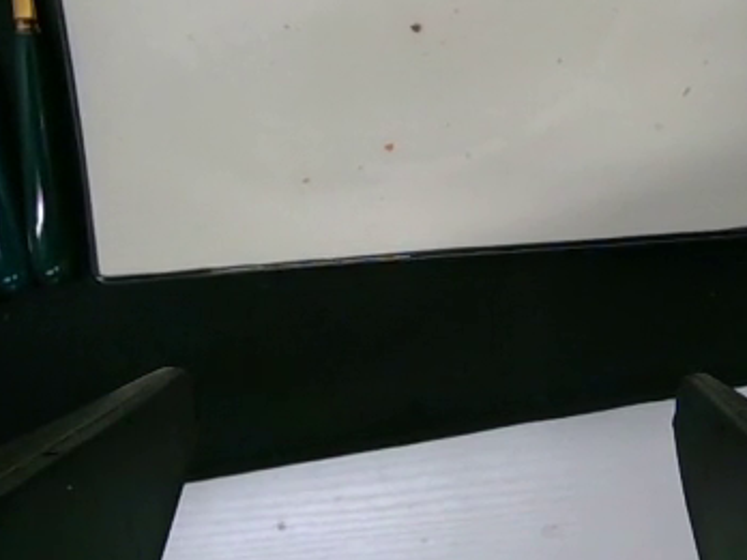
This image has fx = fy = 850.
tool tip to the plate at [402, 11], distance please 15.0 centimetres
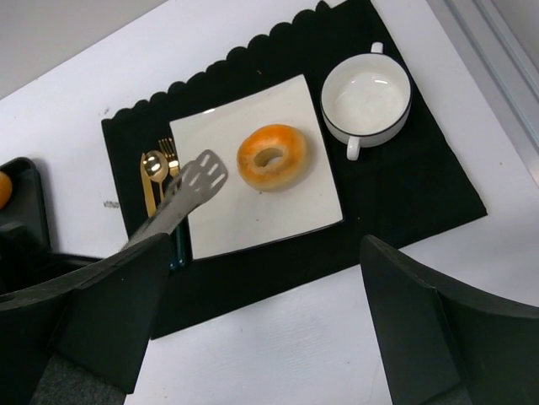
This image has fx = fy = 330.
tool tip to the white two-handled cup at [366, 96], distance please 33.7 centimetres
